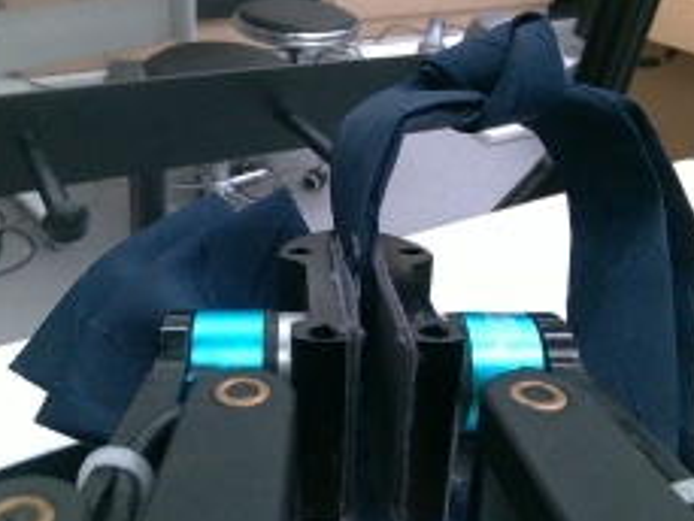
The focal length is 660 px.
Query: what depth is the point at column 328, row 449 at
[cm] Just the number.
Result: 8.3
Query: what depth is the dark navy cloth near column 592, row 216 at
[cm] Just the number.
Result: 11.6
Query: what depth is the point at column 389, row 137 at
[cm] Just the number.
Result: 10.4
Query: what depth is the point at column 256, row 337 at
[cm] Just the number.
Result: 8.3
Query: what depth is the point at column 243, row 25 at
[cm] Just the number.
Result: 158.5
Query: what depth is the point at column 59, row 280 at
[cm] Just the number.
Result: 144.6
